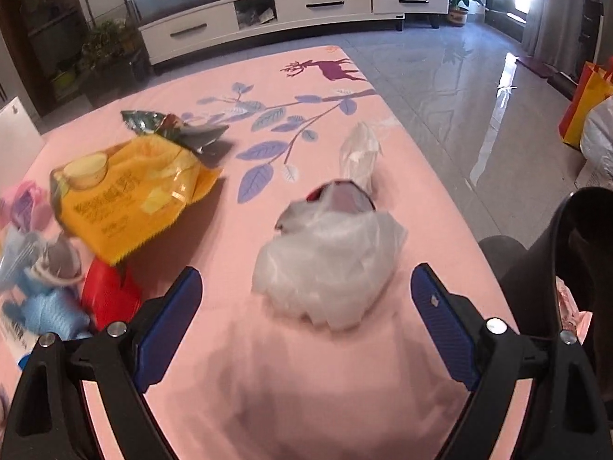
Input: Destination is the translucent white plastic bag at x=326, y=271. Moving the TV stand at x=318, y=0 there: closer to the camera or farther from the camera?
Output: closer
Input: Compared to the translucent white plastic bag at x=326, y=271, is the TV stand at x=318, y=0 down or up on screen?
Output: up
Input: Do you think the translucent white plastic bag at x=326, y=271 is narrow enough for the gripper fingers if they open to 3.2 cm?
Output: nope
